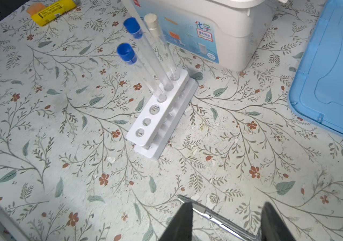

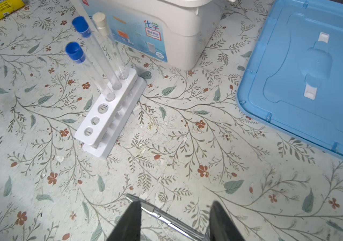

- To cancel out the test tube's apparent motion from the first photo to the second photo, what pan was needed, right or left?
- Left
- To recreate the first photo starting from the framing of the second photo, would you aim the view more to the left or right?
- Left
